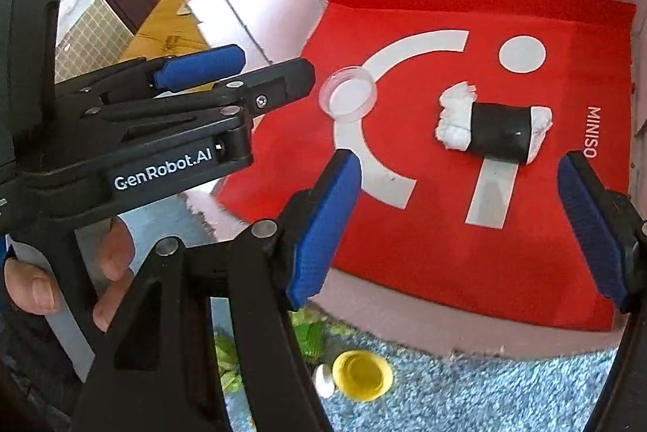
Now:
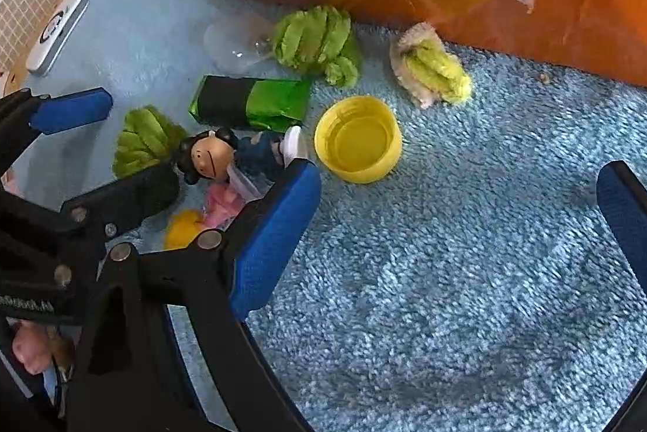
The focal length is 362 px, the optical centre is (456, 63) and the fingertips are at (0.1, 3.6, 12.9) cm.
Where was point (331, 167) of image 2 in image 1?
[345, 391]
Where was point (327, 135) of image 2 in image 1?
[340, 368]
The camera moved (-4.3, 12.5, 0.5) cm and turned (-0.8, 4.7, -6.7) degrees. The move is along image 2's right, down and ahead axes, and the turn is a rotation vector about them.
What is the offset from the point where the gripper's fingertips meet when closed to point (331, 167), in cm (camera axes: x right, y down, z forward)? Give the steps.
Match in image 1: (345, 391)
Lens distortion: too large to triangulate
Depth by eye ~ 11.3 cm
Right of the camera ~ -4.2 cm
Down from the camera ~ 3.5 cm
Offset = (right, down, depth) - fingertips = (-4.2, 3.5, 11.3) - (0.1, 3.6, 12.9) = (-4.3, -0.1, -1.6) cm
Would the fingertips close on that exact spot? maybe
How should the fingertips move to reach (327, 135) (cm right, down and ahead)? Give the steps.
Match in image 1: (340, 368)
Lens distortion: too large to triangulate
Depth by eye ~ 12.3 cm
Right of the camera ~ -4.7 cm
Down from the camera ~ 2.6 cm
Offset = (right, down, depth) - fingertips = (-4.7, 2.6, 12.3) - (0.1, 3.6, 12.9) = (-4.8, -1.0, -0.6) cm
Would the fingertips close on that exact spot? maybe
